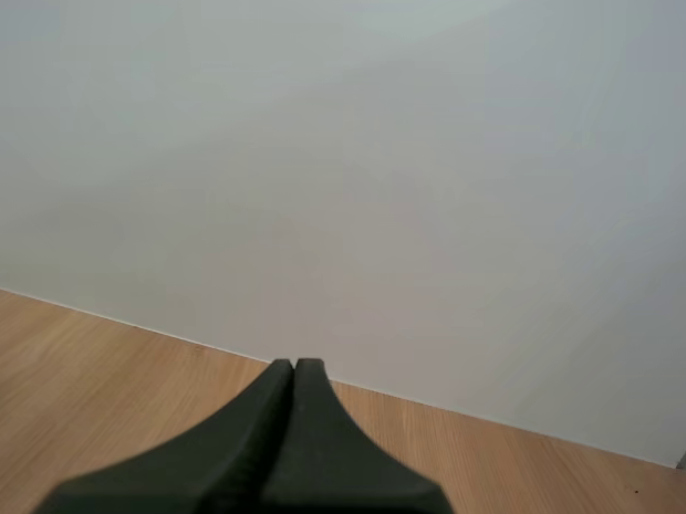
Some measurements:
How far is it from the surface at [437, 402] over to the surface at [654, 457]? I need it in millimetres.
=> 254 millimetres
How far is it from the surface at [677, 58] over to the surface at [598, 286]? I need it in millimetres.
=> 199 millimetres
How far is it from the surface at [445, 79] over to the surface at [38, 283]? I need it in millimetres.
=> 431 millimetres
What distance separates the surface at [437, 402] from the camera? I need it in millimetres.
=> 452 millimetres
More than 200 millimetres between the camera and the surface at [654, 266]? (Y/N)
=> Y
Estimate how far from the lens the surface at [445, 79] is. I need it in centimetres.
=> 35 centimetres
